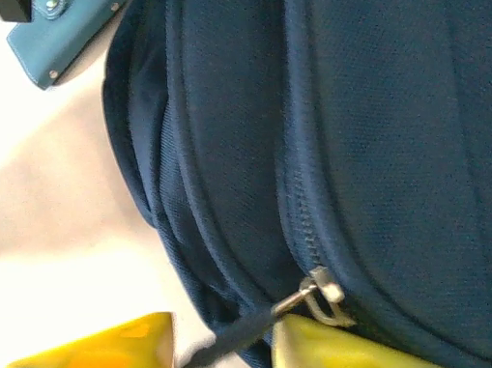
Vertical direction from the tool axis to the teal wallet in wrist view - up
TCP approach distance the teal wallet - 10.5 inches
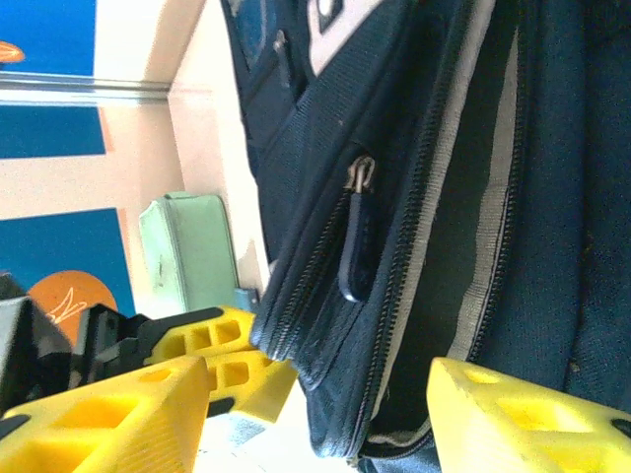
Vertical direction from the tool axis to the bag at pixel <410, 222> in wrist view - up
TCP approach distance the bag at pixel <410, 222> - 1.3 inches
